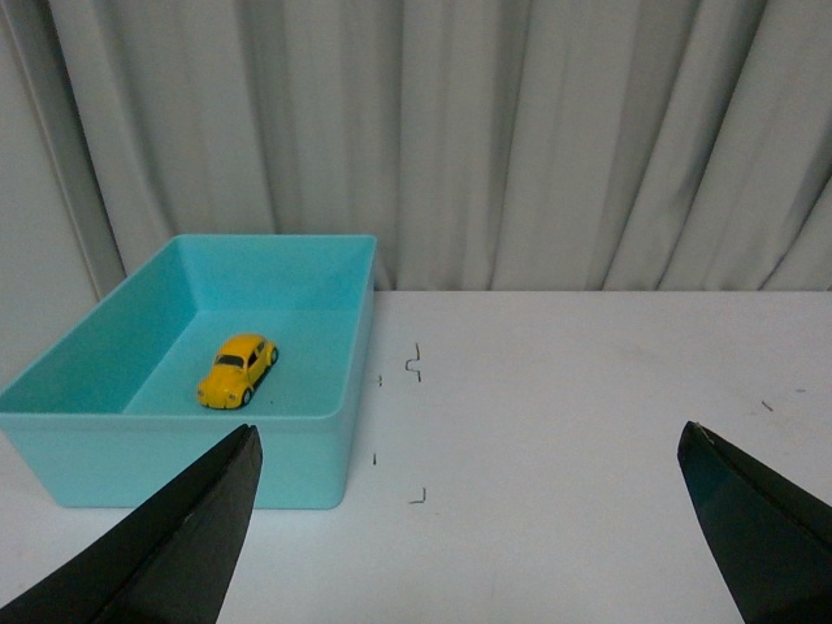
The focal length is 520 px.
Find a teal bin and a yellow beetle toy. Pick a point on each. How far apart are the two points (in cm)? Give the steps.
Teal bin: pixel (311, 449), depth ≈ 34.3 cm
Yellow beetle toy: pixel (237, 372), depth ≈ 47.5 cm
Difference in the image plane ≈ 10.1 cm
Depth difference = 47.5 - 34.3 = 13.2 cm
Total distance = sqrt(difference in the image plane^2 + depth difference^2) = sqrt(10.1^2 + 13.2^2) = 16.6 cm
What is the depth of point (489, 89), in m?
0.53
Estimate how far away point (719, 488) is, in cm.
8.9
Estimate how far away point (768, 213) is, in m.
0.60
